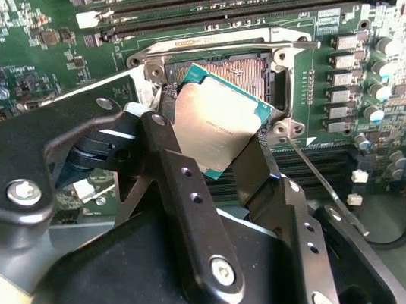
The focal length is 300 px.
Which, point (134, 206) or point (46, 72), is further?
point (46, 72)

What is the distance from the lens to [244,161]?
0.493 feet

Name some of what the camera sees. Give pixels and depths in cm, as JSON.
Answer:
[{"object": "cpu", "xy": [223, 121], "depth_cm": 14.6}, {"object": "thin locking lever", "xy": [326, 185], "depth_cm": 16.2}]

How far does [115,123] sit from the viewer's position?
103mm

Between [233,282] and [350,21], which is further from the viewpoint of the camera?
[350,21]

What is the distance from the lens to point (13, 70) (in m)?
0.171

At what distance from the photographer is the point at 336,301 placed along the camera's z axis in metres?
0.073

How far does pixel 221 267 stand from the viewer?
6.3 cm

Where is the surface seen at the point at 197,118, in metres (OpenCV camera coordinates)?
(-0.003, -0.016, 0.144)

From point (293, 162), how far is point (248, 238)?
13.3 centimetres

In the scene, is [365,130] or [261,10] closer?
[261,10]

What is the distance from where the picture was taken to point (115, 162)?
0.347ft

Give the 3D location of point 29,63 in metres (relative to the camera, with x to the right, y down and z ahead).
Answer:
(-0.102, -0.052, 0.169)

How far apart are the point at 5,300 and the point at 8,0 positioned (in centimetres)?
15.9

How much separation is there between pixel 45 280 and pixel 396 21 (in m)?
0.191

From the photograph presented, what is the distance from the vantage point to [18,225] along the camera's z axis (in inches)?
2.17

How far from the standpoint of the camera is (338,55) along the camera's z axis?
16.3cm
